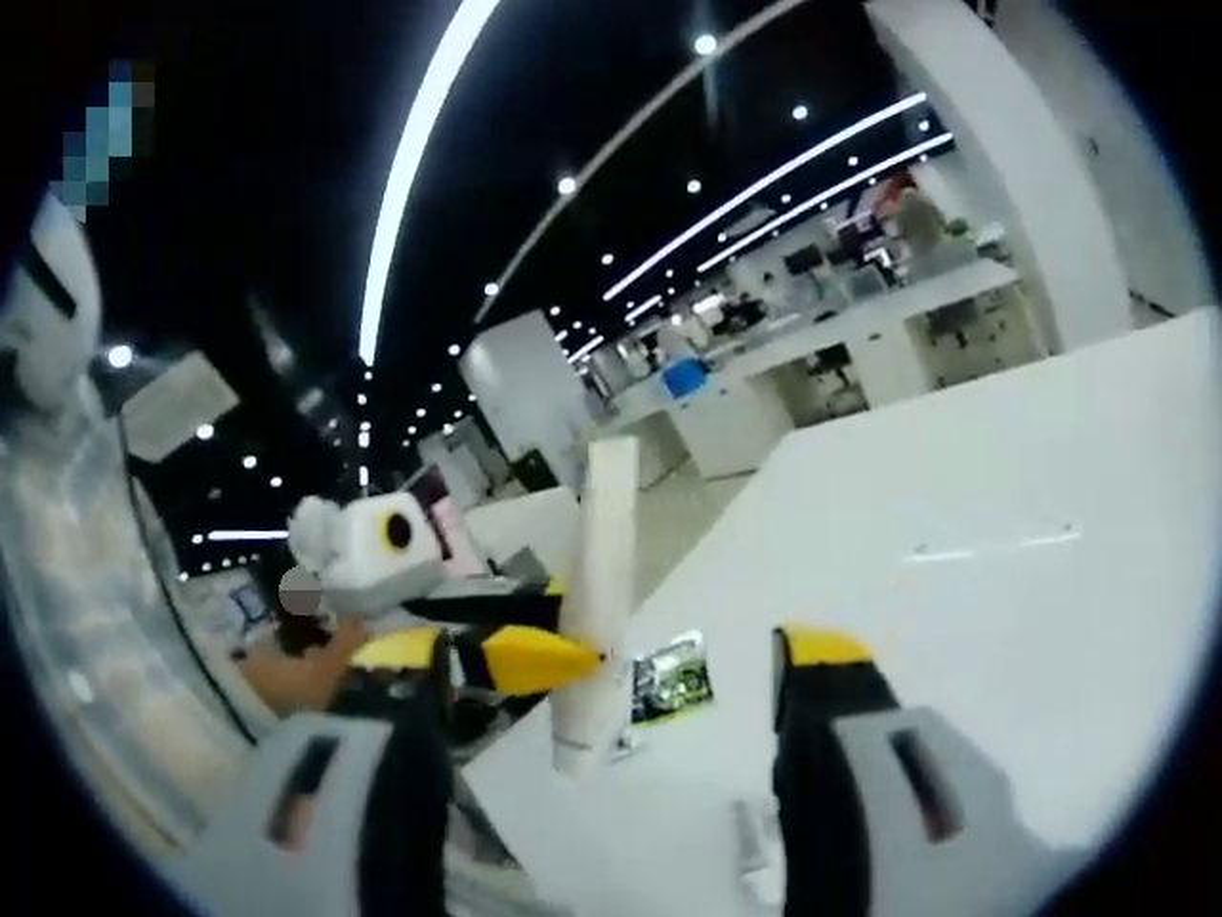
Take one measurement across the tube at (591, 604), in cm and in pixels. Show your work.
Real size ≈ 3.1 cm
Edges: (562, 603), (635, 606)
Apparent size = sqrt((635 - 562)^2 + (606 - 603)^2) = 73 px
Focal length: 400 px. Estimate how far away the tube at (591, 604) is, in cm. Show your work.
Distance = focal length * real size / apparent size = 400 * 3.1 / 73 = 17.0 cm
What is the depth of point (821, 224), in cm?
407.5
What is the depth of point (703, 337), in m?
4.975
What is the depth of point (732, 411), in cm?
274.7
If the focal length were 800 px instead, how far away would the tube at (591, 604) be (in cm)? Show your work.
Distance = focal length * real size / apparent size = 800 * 3.1 / 73 = 34.0 cm
